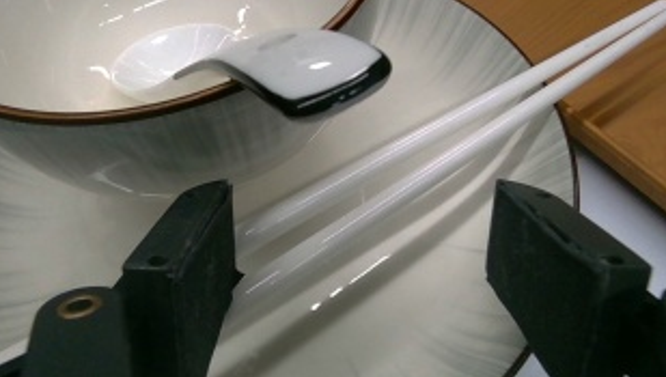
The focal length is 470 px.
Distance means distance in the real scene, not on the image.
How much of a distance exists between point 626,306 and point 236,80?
0.227 feet

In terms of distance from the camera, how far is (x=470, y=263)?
0.13 meters

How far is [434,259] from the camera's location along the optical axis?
134 millimetres

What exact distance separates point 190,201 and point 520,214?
0.06 m

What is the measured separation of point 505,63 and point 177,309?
12.7 cm

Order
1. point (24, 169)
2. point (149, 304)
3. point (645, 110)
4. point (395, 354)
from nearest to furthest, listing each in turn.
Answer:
point (149, 304) < point (395, 354) < point (24, 169) < point (645, 110)

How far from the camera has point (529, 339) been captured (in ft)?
0.28

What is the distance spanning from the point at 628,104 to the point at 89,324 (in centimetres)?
18.2

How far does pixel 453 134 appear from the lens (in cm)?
15.6

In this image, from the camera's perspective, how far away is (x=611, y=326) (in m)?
0.07

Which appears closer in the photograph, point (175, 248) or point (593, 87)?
point (175, 248)

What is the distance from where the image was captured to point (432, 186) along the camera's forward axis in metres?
0.15

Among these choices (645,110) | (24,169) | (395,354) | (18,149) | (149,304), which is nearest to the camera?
(149,304)

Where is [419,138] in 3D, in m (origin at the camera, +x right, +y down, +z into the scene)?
(0.029, -0.017, 0.157)

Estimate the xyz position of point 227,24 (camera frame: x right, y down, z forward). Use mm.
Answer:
(-37, -57, 159)

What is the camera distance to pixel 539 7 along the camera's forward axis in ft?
0.65

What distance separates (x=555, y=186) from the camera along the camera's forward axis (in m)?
0.12

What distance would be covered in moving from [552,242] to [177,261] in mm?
57

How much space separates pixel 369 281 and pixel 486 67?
8.0 centimetres

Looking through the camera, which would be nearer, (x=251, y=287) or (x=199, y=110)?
(x=199, y=110)

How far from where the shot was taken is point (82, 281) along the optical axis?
13.5 centimetres

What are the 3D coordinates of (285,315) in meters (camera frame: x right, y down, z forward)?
(-0.013, 0.035, 0.128)
